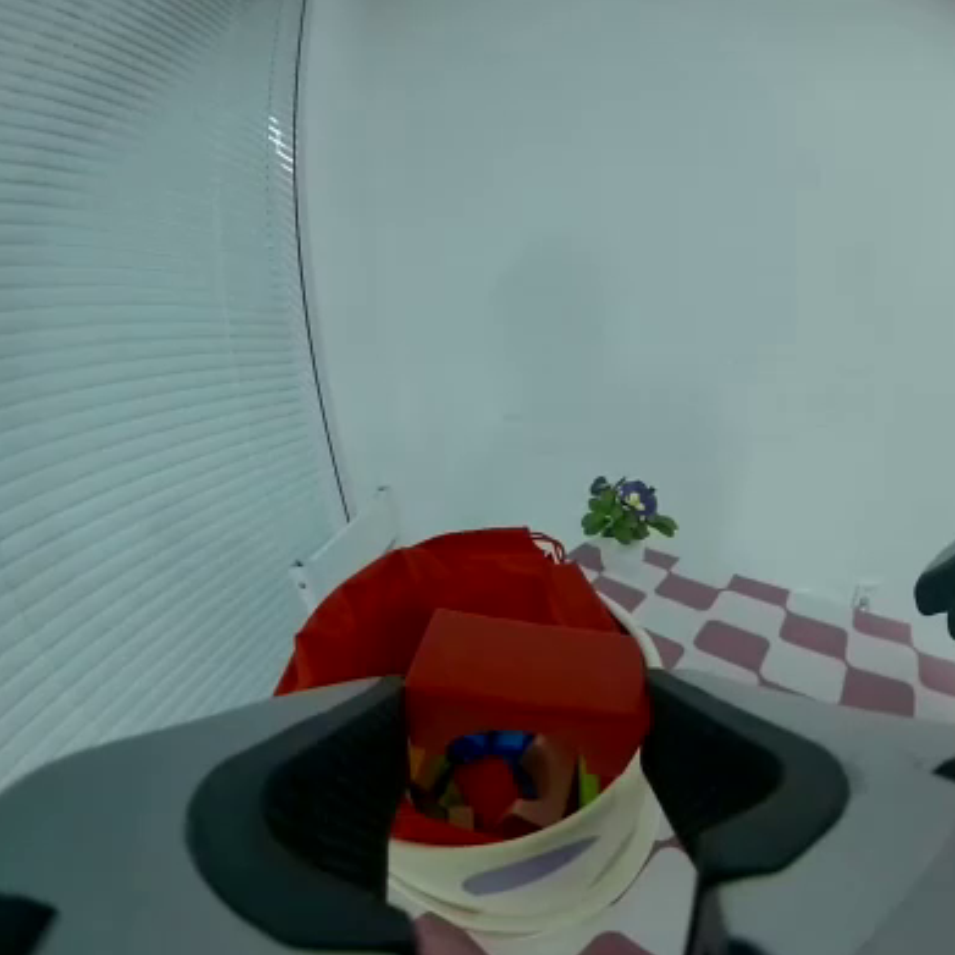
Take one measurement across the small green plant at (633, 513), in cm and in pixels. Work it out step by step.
Actual span ≈ 12.7 cm
Edges: (589, 503), (674, 522)
Apparent span = √((674 - 589)² + (522 - 503)²) = 87 px
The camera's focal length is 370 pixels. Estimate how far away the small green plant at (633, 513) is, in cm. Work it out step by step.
Depth = focal length × actual span / apparent span = 370 × 12.7 / 87 = 54.0 cm
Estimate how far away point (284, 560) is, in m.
0.545
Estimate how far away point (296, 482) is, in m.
0.583
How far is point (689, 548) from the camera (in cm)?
87.7
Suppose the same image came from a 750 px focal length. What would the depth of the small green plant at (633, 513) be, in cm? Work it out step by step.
Depth = focal length × actual span / apparent span = 750 × 12.7 / 87 = 109.5 cm
